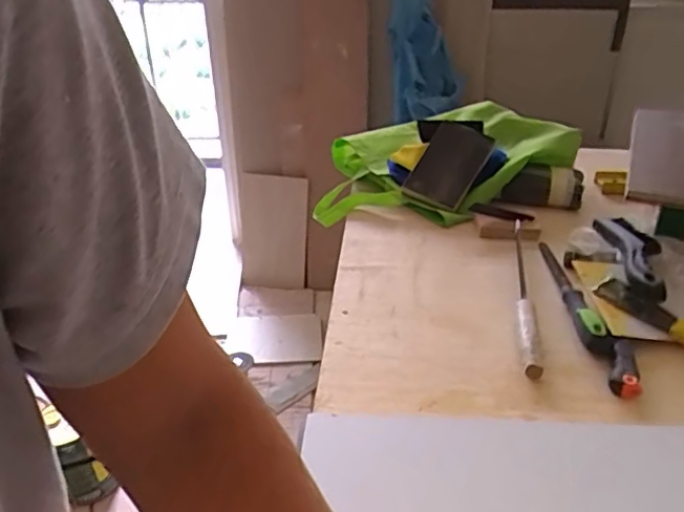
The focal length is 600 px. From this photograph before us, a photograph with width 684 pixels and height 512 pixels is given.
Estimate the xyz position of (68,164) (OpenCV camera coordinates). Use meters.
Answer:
(-0.089, -0.030, 0.196)

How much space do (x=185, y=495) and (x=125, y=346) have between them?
0.089 m

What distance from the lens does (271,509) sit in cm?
29.2

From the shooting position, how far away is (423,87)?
5.797 feet

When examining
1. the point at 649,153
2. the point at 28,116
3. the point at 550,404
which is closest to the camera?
the point at 28,116

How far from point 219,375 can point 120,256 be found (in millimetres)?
89

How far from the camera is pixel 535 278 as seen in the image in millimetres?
781

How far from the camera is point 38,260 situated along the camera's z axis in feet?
0.642

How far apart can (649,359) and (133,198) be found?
0.602 metres

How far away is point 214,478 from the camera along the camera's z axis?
0.925 ft

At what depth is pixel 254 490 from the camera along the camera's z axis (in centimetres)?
28.9

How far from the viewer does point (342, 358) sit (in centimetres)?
66.2

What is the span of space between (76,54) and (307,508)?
0.231 m

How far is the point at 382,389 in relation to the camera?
622 millimetres

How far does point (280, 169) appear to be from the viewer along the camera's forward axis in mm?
2049

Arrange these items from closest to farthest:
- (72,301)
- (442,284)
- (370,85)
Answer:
(72,301) < (442,284) < (370,85)

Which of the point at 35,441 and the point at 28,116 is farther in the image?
the point at 35,441

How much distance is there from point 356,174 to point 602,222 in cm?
41.8

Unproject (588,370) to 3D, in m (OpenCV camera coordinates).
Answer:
(0.260, 0.121, 0.636)

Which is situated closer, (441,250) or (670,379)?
(670,379)

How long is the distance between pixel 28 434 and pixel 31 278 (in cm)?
10.9

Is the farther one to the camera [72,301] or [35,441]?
[35,441]

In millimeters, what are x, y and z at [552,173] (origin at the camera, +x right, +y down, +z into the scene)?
(323, -127, 925)
